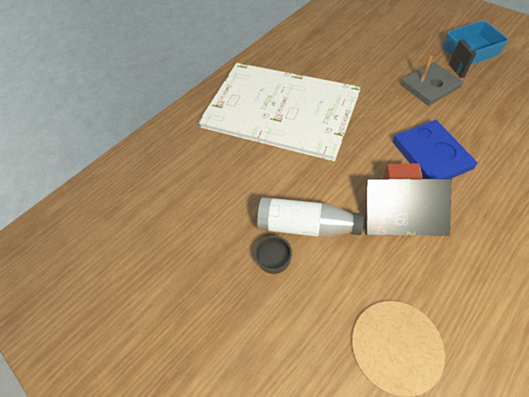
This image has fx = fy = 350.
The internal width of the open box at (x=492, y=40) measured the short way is 0.067 metres.
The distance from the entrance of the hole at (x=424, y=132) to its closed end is 0.004 metres.
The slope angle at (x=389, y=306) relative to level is 0 degrees.
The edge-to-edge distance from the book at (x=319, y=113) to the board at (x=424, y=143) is 0.078 metres.
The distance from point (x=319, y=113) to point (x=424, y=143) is 0.175 metres.
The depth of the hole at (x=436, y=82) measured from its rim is 0.010 metres.
